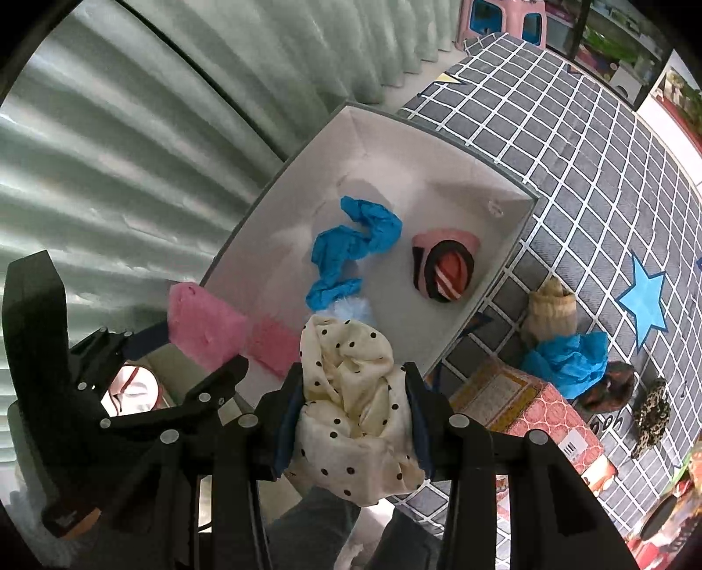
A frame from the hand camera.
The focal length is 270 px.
Comparing how far pixel x=556, y=291 and pixel x=218, y=226 are from the camera, the nearer is pixel x=556, y=291.
The range offset of pixel x=183, y=197 beyond pixel x=495, y=193 is 41.2 centimeters.
Comparing pixel x=135, y=191 and pixel x=202, y=217, the smaller distance from the camera belongs to pixel x=135, y=191.
The camera is separated from pixel x=216, y=396 by 13.2 centimeters.
